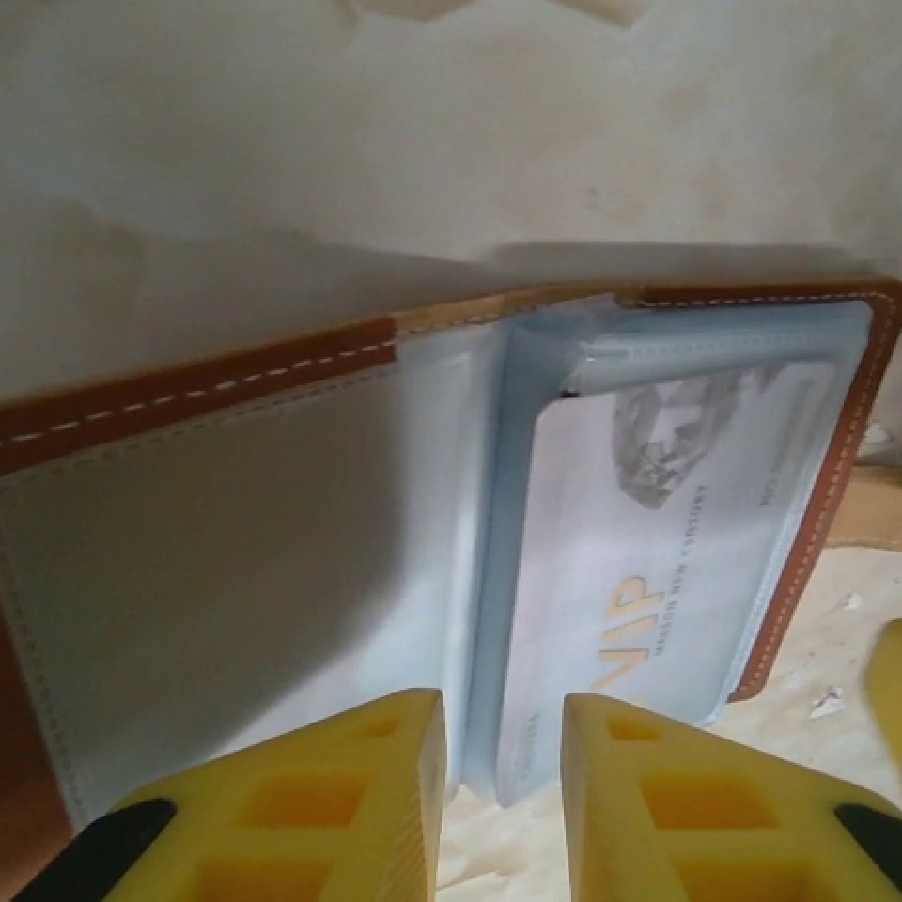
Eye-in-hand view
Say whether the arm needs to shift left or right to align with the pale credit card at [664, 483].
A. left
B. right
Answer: B.
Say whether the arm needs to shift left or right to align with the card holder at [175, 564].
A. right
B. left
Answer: B.
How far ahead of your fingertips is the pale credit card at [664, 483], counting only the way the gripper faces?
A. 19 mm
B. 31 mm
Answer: B.
